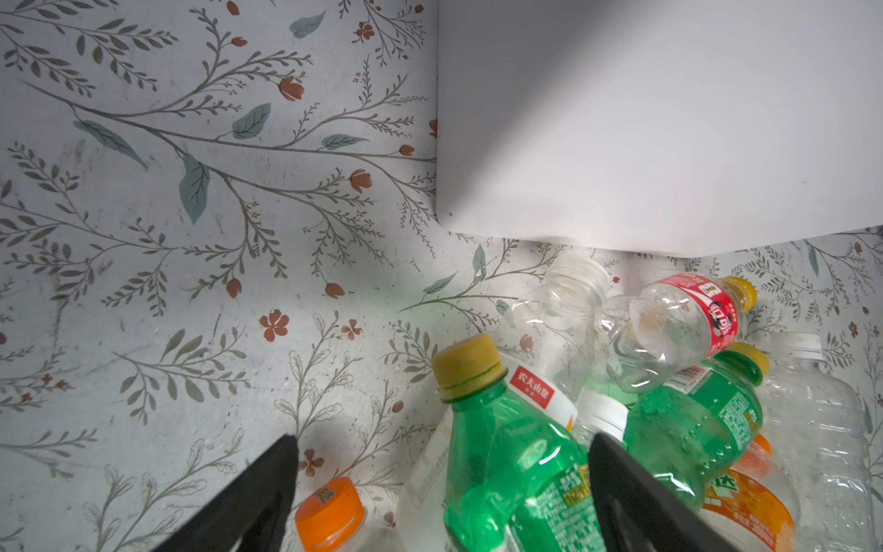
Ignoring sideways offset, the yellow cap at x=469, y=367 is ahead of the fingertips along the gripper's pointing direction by four centimetres.
